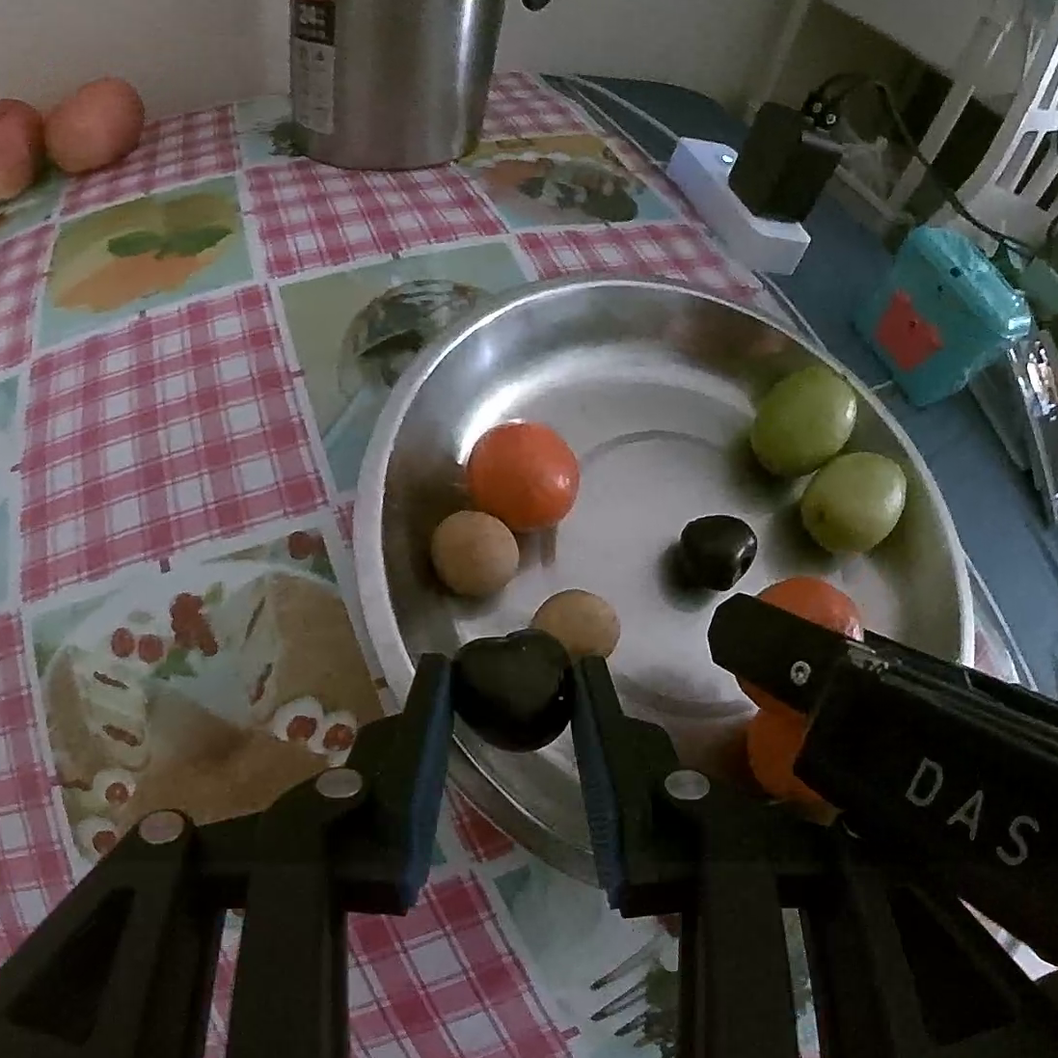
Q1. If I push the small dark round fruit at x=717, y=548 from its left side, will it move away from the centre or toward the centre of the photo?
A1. Away from the centre

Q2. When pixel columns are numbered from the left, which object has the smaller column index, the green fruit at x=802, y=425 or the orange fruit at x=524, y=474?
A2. The orange fruit

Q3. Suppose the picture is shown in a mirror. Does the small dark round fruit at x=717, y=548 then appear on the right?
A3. No

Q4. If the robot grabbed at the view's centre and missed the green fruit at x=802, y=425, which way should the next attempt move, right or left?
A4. Right

